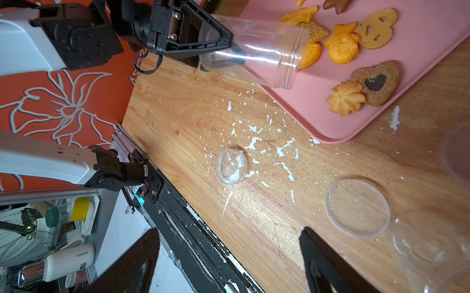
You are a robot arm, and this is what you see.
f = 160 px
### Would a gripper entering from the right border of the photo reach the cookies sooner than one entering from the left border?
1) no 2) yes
2) yes

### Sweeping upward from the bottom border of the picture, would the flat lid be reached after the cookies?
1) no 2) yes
1) no

